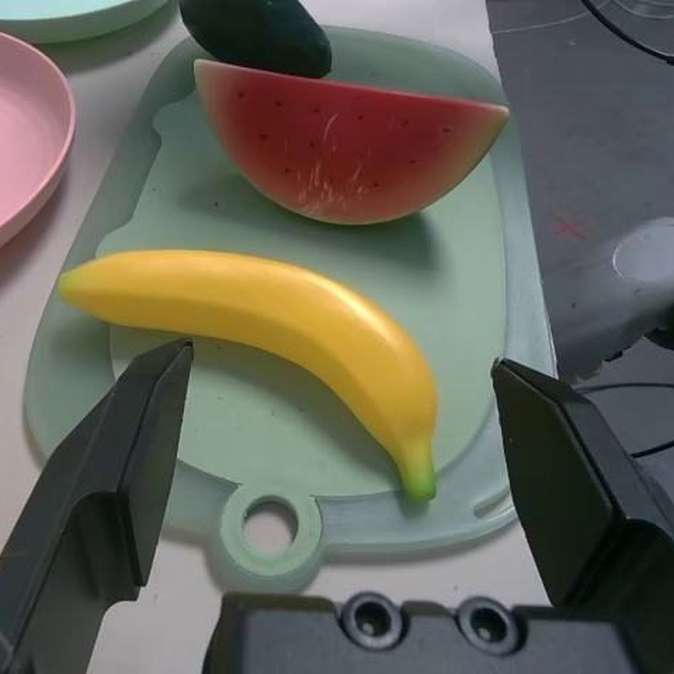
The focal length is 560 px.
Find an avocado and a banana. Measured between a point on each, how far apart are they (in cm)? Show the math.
Avocado: at (254, 34), depth ≈ 30.8 cm
Banana: at (291, 312), depth ≈ 22.1 cm
Difference in the image plane ≈ 16.2 cm
Depth difference = 30.8 - 22.1 = 8.7 cm
Total distance = √(difference in the image plane² + depth difference²) = √(16.2² + 8.7²) = 18.4 cm
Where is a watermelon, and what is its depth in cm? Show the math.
Location: (341, 153)
Edges: (214, 133), (470, 172)
Apparent size = √((470 - 214)² + (172 - 133)²) = 259 px
Physical size ≈ 12.1 cm
Distance = focal length × physical size / apparent size = 560 × 12.1 / 259 = 26.2 cm
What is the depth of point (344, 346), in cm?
21.5
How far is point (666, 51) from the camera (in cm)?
179.1
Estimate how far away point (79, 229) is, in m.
0.276
